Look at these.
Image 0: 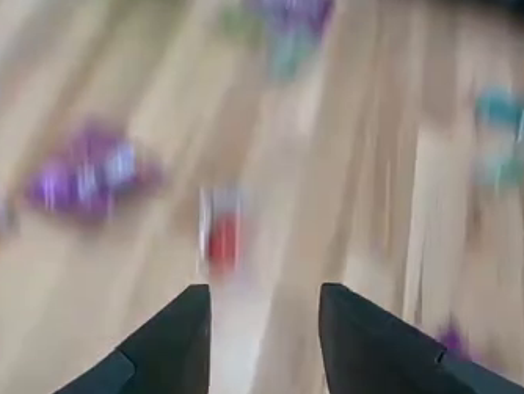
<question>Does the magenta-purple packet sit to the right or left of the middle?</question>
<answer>left</answer>
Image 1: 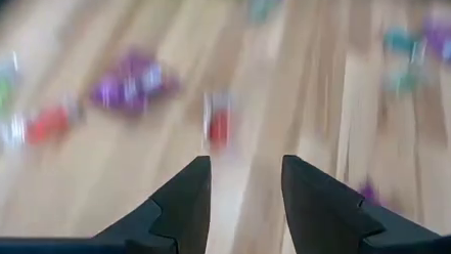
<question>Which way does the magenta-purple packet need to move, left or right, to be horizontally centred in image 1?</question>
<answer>right</answer>
